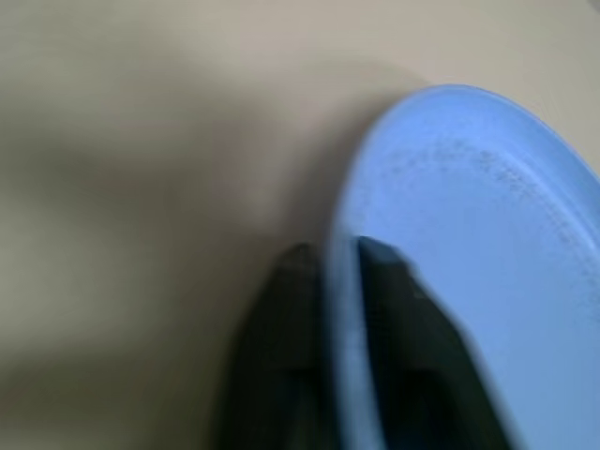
Query: What depth does the camera see the spot at pixel 576,264 at? Round it.
Result: Approx. 18 cm.
Query: Which would the camera see as farther away: the spot at pixel 466,222 or the spot at pixel 365,410?
Result: The spot at pixel 466,222.
Query: Tell me the distance from the camera to the spot at pixel 194,44. Round it.
Result: Approx. 12 cm.
Query: is the spot at pixel 125,136 further away than 20 cm from cam
Result: No.
Query: Estimate how far from the lens the spot at pixel 288,203 is. Round it.
Result: Approx. 11 cm.
Query: Tell me how far into the scene the spot at pixel 491,97 sits, measured from the camera. Round it.
Result: Approx. 15 cm.
Query: Could you tell me how far apart the spot at pixel 491,97 and the spot at pixel 466,222 really are? Round it.
Result: Approx. 6 cm.
